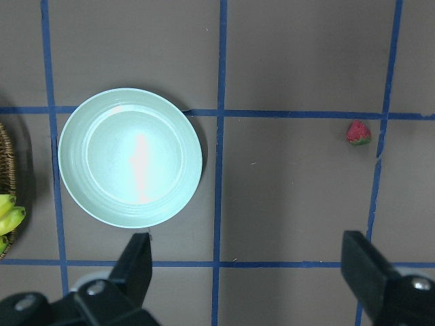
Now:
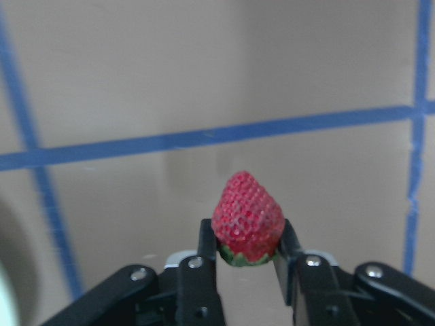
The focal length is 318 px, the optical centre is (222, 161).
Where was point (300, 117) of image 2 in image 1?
[329, 111]
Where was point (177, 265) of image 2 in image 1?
on the gripper
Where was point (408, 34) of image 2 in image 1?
[379, 82]
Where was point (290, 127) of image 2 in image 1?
[324, 115]
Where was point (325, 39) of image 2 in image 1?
[343, 80]
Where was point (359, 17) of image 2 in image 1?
[358, 73]
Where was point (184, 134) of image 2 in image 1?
[280, 111]
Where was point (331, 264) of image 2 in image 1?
on the gripper
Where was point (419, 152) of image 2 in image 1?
[383, 135]
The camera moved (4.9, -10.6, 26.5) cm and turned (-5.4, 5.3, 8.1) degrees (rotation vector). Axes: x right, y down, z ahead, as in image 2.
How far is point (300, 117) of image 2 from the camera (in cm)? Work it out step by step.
Same point in image 1: (329, 111)
Lens distortion: small
Without the rotation = (329, 111) rotated by (5.4, -5.3, -8.1) degrees = (289, 69)
Shift in y = 69 − 117 = -48 px
Pixels from centre = 69 − 161 = -92 px
Depth = (focal length × move down − pixels from centre × move ahead) / shift = (318 × (-10.6) − (-92) × 26.5) / (-48) = (-3370.8 − (-2438)) / (-48) = -932.8 / (-48) = 19.4 cm
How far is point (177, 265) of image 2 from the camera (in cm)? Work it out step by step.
Same point in image 1: it moves with the camera, so can't triangulate
Estimated depth ≈ 11.4 cm
